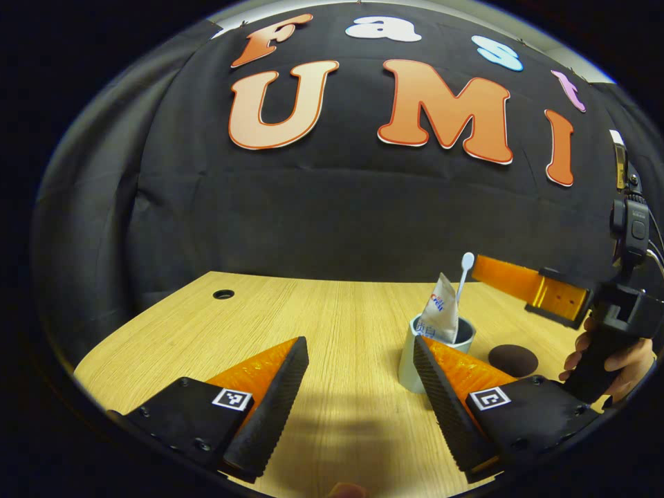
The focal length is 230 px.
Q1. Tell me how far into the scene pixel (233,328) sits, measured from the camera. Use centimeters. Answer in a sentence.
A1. It's roughly 38.6 centimeters from the lens.

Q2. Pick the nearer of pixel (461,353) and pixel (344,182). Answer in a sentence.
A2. Pixel (461,353) is the nearer one.

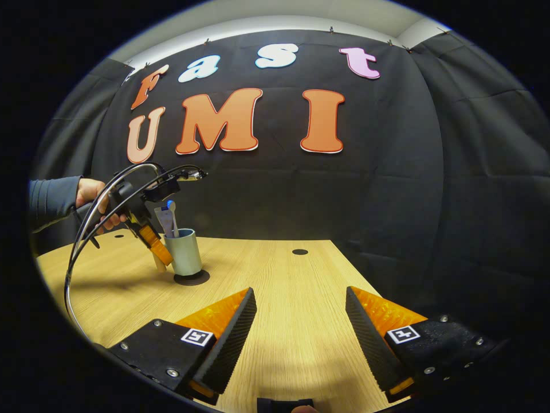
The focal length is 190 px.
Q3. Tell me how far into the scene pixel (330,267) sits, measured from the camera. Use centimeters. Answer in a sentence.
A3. It's roughly 44.1 centimeters from the lens.

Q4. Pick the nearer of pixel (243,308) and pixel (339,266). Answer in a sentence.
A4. Pixel (243,308) is the nearer one.

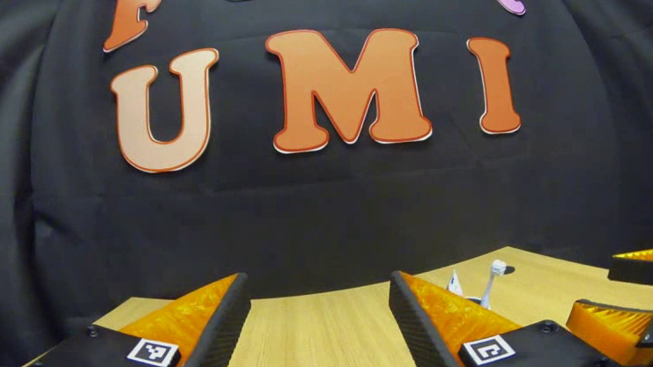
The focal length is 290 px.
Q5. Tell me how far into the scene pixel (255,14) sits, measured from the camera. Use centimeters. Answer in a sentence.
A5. It's roughly 46.9 centimeters from the lens.

